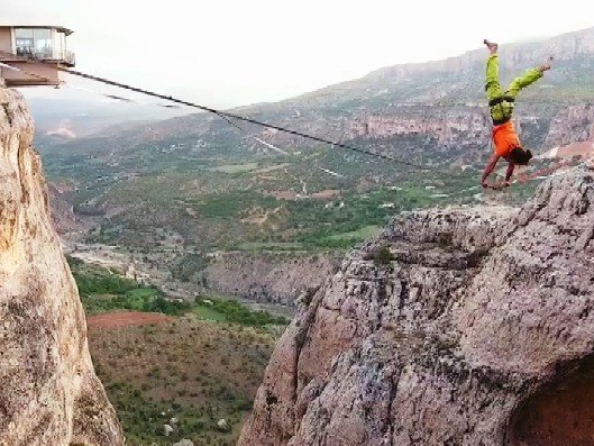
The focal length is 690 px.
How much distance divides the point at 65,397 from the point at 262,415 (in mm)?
5165

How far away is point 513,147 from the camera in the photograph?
43.8 feet

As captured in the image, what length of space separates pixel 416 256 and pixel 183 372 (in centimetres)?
3394

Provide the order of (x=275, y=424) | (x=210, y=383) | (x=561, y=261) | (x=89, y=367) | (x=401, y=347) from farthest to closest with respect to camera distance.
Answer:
(x=210, y=383)
(x=89, y=367)
(x=275, y=424)
(x=401, y=347)
(x=561, y=261)

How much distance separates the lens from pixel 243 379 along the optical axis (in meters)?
47.1

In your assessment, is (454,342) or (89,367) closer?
(454,342)

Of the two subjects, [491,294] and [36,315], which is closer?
[491,294]

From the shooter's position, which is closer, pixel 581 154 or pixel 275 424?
pixel 581 154

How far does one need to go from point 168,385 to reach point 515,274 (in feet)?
119

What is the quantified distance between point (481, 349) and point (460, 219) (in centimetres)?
398

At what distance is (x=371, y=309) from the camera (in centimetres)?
1617

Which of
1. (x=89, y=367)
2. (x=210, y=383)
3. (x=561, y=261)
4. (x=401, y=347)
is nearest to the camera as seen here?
(x=561, y=261)

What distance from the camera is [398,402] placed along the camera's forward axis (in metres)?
13.8

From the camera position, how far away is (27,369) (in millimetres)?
15513

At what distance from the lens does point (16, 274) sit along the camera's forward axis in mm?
16911

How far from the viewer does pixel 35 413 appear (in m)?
15.3

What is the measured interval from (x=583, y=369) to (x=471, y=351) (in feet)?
6.82

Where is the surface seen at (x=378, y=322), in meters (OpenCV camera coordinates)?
(1.90, 2.31, 15.91)

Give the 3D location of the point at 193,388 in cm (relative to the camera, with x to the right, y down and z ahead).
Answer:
(-682, 1093, 4541)

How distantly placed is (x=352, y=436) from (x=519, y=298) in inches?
175

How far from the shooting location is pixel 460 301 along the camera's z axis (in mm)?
14519

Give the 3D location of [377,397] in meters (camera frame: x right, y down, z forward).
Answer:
(1.65, 3.55, 14.00)

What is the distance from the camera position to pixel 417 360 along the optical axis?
1390cm
